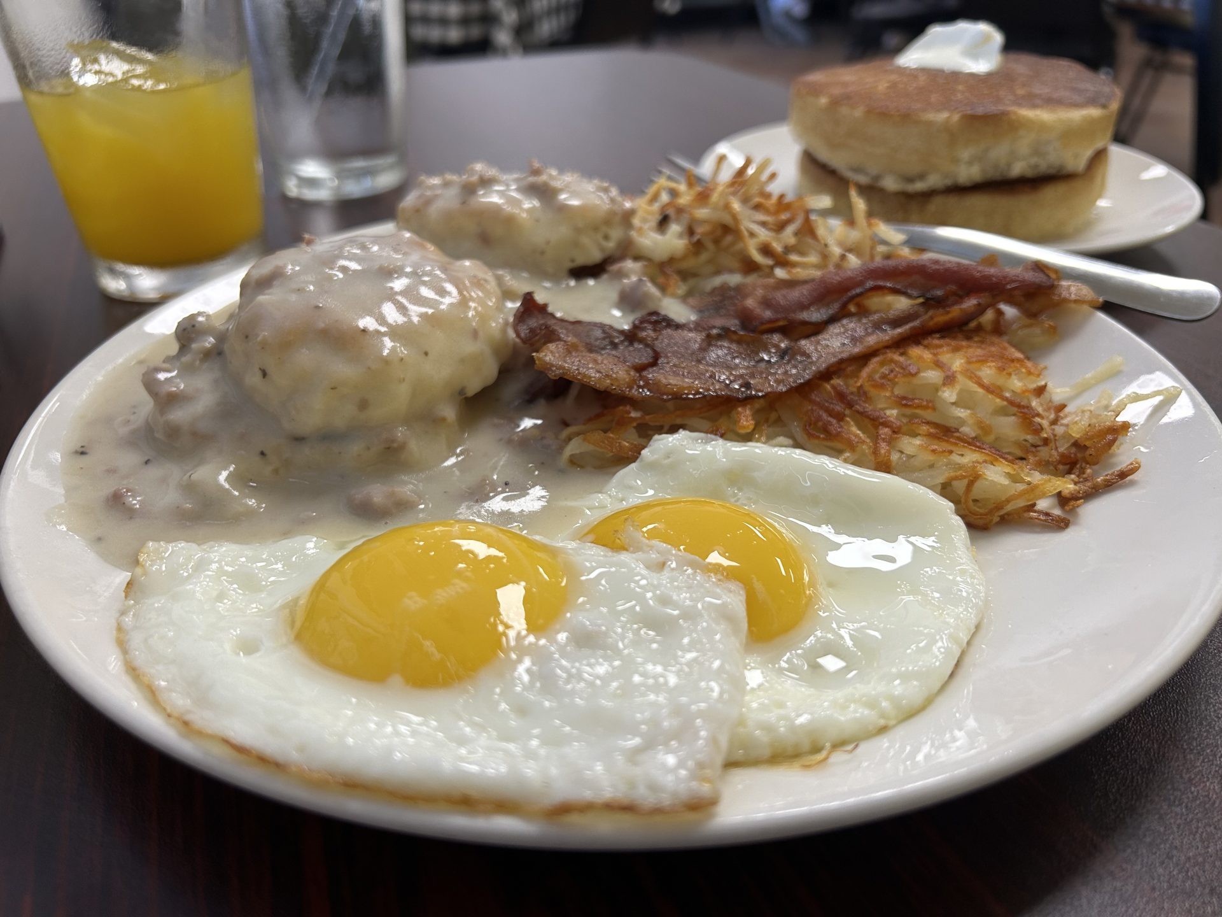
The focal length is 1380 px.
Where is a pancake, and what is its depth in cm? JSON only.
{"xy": [953, 121], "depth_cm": 43.8}
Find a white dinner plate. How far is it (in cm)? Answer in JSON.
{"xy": [1111, 224], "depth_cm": 45.4}
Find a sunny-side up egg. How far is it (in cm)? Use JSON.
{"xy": [451, 664], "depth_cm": 25.4}
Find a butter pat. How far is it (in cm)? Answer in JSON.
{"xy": [956, 48], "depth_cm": 51.0}
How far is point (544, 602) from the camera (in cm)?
26.4
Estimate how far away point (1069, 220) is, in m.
0.45
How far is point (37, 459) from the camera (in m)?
0.31
